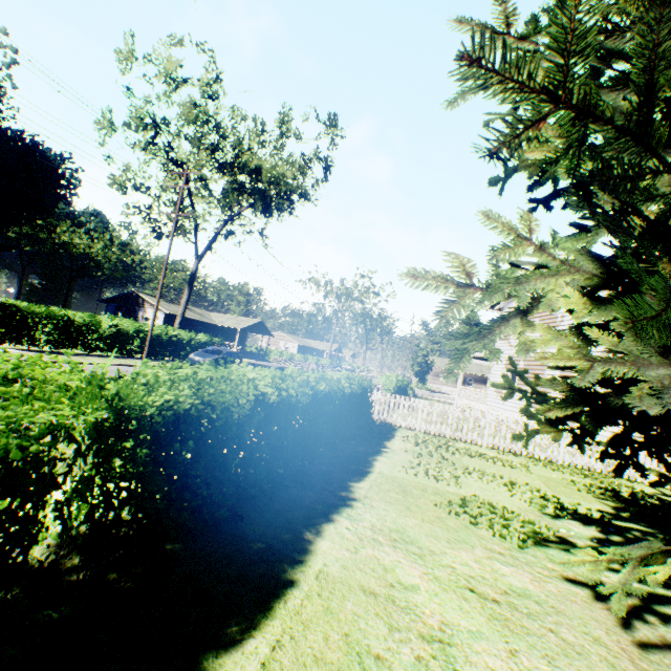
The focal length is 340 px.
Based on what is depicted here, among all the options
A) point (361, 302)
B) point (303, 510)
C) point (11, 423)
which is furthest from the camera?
point (361, 302)

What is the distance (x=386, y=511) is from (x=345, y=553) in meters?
1.58

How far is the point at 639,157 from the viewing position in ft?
6.03

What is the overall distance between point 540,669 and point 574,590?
1765mm

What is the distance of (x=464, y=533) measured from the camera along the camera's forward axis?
5.10m

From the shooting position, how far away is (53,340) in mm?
17297

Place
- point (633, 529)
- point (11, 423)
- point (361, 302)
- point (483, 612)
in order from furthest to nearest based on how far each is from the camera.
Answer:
point (361, 302), point (633, 529), point (483, 612), point (11, 423)

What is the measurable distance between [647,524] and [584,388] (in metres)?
6.25

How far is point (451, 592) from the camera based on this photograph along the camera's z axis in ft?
11.8

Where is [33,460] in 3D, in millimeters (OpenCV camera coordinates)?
(-1753, 726, 1944)

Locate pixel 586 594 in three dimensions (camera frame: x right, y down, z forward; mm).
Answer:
(3014, 3115, 4027)

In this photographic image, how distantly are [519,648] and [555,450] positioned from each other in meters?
11.1

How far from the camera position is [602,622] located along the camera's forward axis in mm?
3568

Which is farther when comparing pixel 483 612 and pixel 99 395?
pixel 483 612

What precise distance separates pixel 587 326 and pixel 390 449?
709 centimetres

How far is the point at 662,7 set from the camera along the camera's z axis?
1.46 m

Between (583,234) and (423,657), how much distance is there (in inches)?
168

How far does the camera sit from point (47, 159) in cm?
4369

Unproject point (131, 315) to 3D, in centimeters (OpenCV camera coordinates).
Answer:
(-2760, -277, 4541)

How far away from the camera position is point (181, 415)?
313 centimetres

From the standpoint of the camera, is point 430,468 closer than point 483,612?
No

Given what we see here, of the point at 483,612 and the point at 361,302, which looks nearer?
the point at 483,612

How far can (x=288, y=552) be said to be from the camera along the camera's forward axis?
3.80 metres
